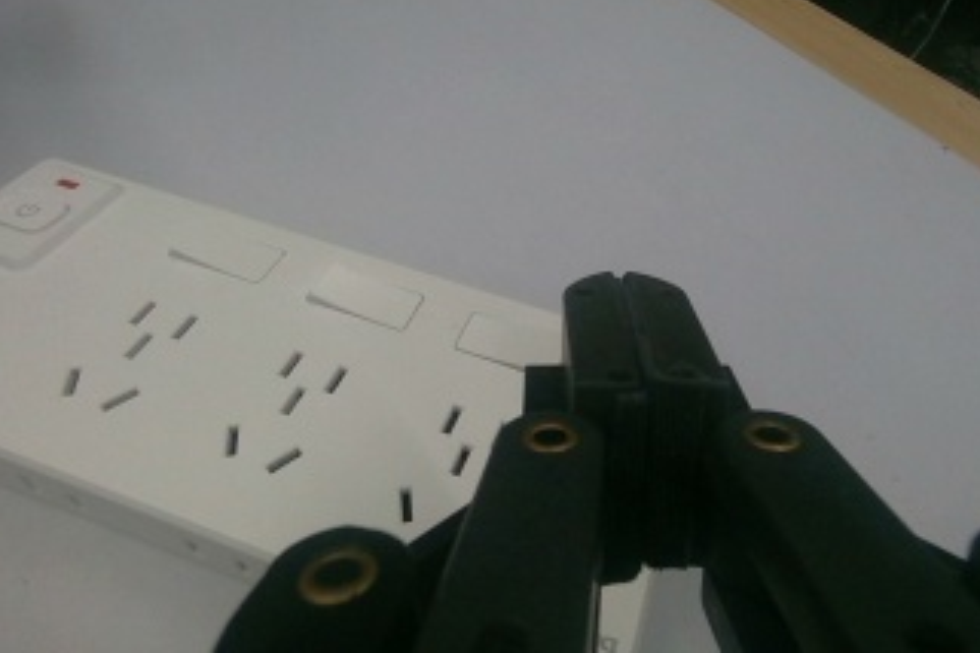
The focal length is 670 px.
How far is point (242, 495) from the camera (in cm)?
14.5
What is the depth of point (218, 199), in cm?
23.9
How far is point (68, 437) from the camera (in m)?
0.150
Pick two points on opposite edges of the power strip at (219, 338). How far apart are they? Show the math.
True size ~ 9.2 cm
Opposite edges: (157, 538), (256, 220)
Apparent size = sqrt((256 - 157)**2 + (538 - 220)**2) = 333 px
